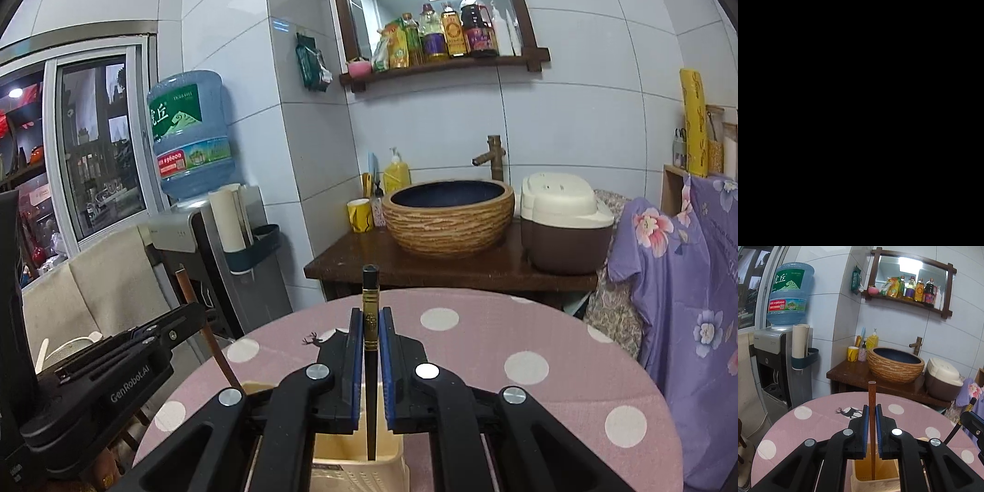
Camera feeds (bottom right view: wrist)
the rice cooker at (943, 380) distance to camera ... 21.1 inches
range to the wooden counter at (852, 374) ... 30.3 inches
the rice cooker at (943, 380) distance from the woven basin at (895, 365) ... 10.7 inches
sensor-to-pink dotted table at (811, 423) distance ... 14.6 inches
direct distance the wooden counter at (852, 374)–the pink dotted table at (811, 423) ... 17.3 inches
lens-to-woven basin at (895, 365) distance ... 25.4 inches
